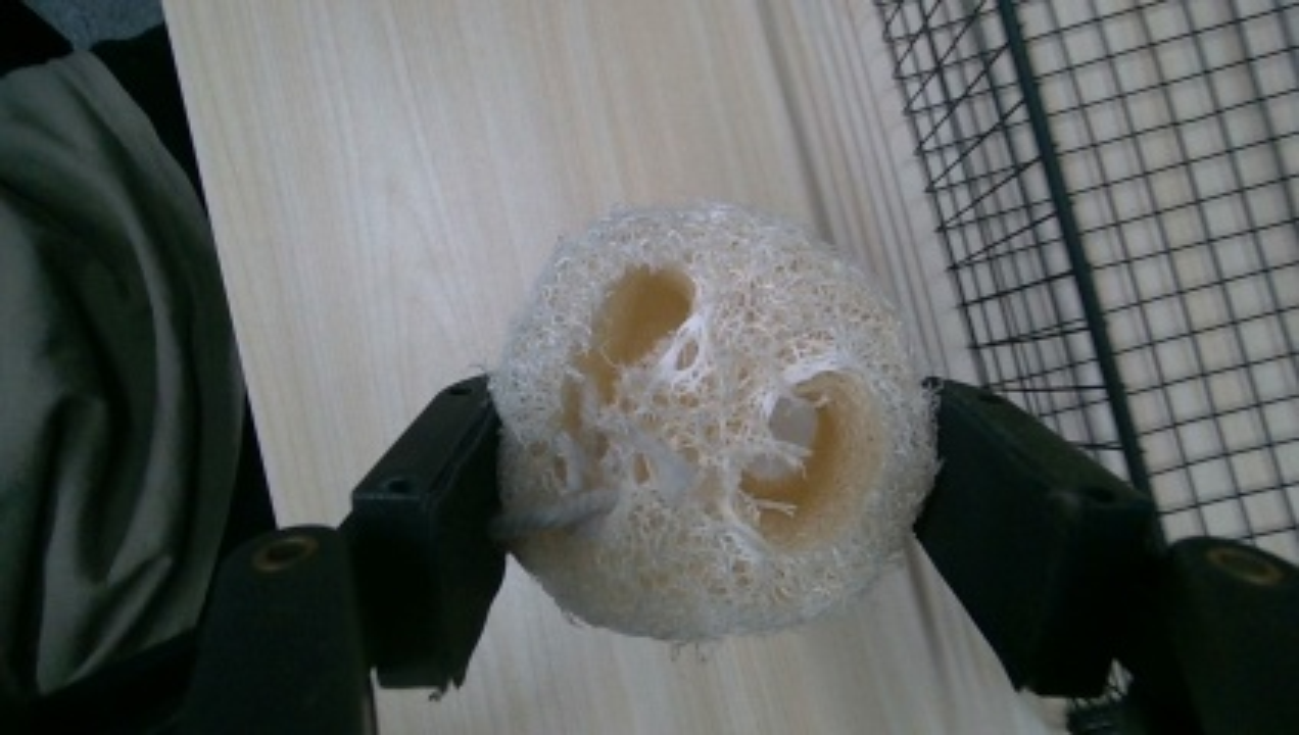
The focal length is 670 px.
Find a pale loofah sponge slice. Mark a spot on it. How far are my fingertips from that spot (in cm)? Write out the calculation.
Where the fingertips would meet: pixel (701, 406), depth ≈ 11.2 cm
Pale loofah sponge slice: pixel (715, 405), depth ≈ 7.4 cm
Ahead = object depth - fingertip depth = 7.4 - 11.2 = -3.8 cm
Right of the fingertips ≈ -0.1 cm
Down from the fingertips ≈ -0.2 cm
Distance = √(ahead² + right² + down²) = √((-3.8)² + (-0.1)² + (-0.2)²) = 3.8 cm
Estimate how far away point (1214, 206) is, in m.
0.21
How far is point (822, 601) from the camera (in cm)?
7.3
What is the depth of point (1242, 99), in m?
0.21
